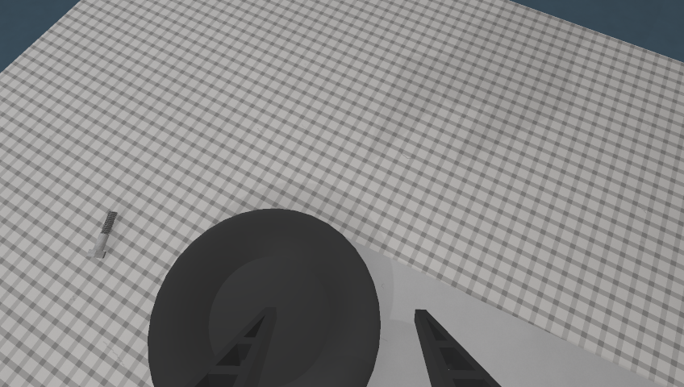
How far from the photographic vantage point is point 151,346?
0.182 metres

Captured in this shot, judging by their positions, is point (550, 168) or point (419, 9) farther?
point (419, 9)

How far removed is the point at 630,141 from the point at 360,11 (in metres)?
0.263

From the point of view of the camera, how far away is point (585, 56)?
27.0 centimetres

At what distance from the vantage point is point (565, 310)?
7.95 inches

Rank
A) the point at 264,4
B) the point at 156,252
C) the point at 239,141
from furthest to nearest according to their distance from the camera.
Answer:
the point at 264,4 → the point at 239,141 → the point at 156,252

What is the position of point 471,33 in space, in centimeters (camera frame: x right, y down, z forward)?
(12.3, -15.3, 28.0)

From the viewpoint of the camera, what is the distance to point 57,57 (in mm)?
276

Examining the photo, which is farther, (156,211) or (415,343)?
(156,211)

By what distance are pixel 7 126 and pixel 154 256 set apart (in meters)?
0.186

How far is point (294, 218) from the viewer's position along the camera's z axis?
0.680ft

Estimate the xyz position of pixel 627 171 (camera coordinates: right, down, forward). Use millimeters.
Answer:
(227, -18, 234)

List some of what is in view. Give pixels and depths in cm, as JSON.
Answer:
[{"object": "plate", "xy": [260, 276], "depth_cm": 20.6}, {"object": "bolt", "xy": [102, 237], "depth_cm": 21.4}]

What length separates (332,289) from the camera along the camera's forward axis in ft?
0.657

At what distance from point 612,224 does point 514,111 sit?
0.372ft

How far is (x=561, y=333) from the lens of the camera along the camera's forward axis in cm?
19.8

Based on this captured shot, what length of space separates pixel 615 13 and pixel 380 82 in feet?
5.055

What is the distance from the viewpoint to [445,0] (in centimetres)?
29.3
